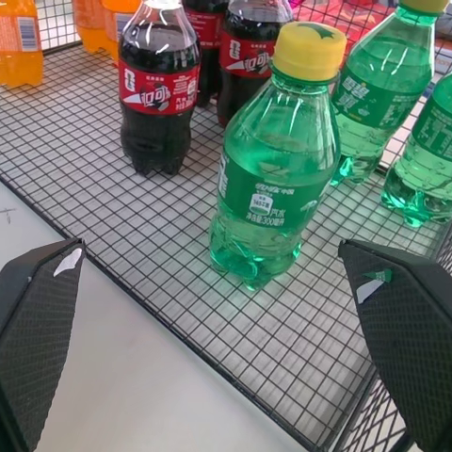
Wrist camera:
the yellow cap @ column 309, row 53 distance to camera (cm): 15.6
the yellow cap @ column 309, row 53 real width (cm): 2.8
